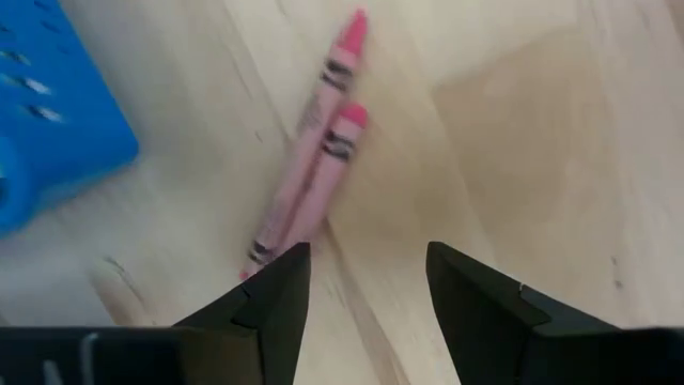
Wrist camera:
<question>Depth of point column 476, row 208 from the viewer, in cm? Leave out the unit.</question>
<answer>11.0</answer>
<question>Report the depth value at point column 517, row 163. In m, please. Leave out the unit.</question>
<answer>0.107</answer>
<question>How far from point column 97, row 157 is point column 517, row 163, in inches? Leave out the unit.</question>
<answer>4.6</answer>
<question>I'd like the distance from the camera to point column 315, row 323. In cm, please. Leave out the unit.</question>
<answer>12.2</answer>
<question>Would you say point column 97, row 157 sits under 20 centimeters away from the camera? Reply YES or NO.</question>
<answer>YES</answer>
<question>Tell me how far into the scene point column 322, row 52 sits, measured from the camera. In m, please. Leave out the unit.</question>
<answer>0.105</answer>
